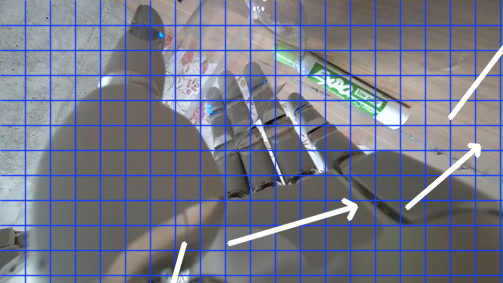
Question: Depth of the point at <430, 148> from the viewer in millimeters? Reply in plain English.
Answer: The point at <430, 148> is at a depth of 256 mm.

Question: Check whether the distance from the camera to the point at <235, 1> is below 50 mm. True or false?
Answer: False.

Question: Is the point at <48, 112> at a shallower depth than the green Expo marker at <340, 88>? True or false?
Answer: False.

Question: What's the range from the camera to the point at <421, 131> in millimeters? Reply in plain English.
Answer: The z-distance from the camera to the point at <421, 131> is 224 mm.

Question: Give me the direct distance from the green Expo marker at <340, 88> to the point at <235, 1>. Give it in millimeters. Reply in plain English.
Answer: The estimated distance from the point at <235, 1> to the green Expo marker at <340, 88> is 119 mm.

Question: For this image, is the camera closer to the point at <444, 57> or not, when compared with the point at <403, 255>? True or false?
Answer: False.

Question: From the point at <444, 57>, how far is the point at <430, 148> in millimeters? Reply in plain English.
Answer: The 3D distance between the point at <444, 57> and the point at <430, 148> comes to 179 mm.

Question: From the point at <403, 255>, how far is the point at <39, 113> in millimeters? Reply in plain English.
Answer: Measured in 3D, the distance from the point at <403, 255> to the point at <39, 113> is 941 mm.

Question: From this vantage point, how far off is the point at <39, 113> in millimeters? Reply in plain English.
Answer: In this image, the depth of the point at <39, 113> is roughly 625 mm.

